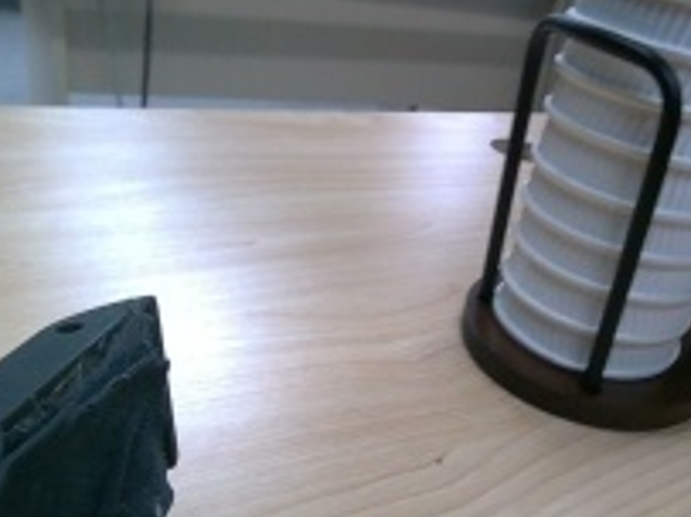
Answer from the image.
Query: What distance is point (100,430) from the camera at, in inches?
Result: 3.0
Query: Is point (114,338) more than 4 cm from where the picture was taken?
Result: yes
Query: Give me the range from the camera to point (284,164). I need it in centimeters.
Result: 44.4
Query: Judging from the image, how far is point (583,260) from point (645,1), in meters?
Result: 0.085
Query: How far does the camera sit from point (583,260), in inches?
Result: 9.8
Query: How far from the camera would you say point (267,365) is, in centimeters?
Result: 26.7
